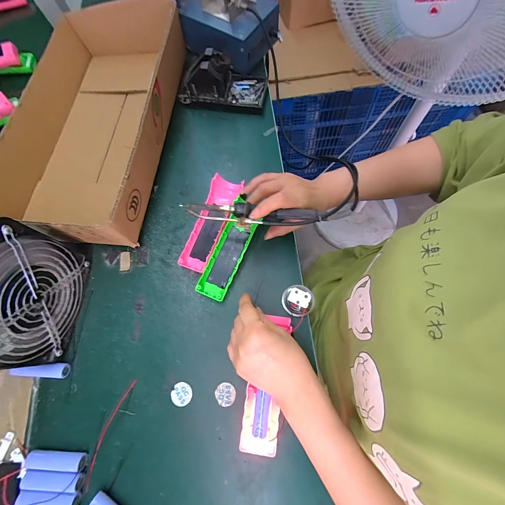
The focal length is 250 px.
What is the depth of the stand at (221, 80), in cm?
44.8
